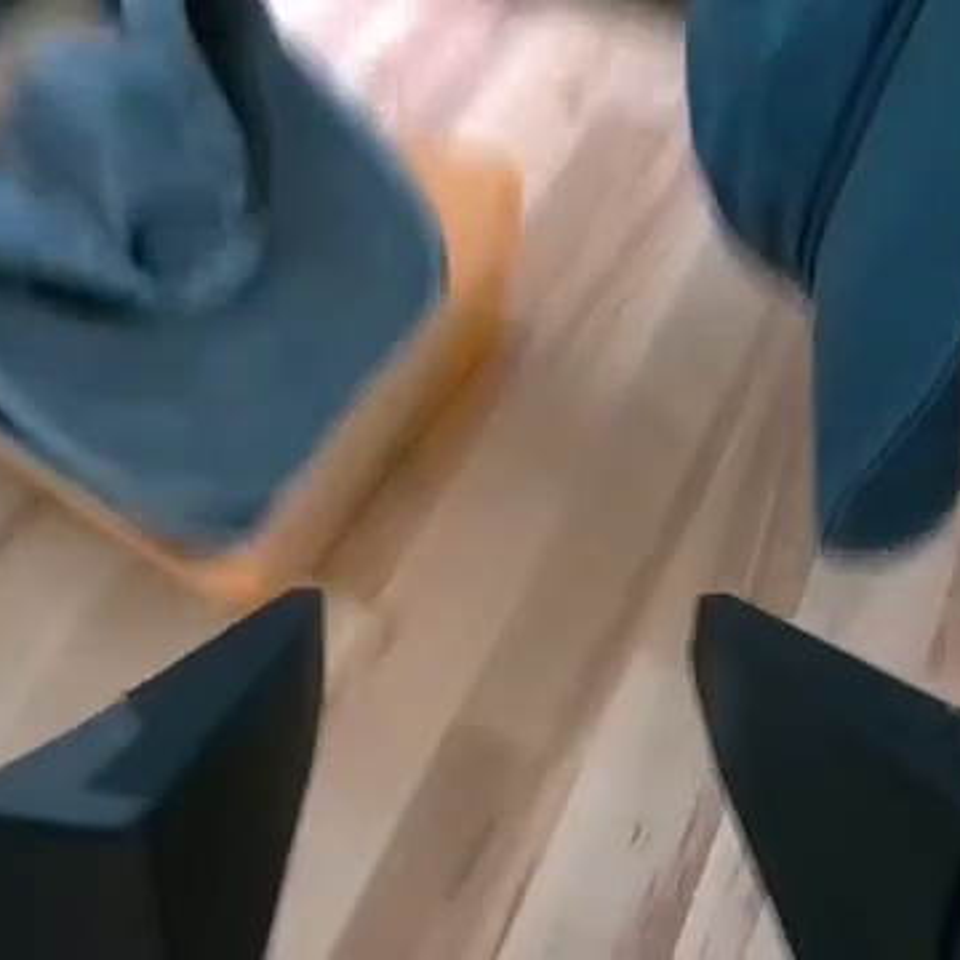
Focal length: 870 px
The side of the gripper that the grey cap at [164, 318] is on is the left.
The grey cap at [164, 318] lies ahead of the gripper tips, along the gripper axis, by 0.227 m.
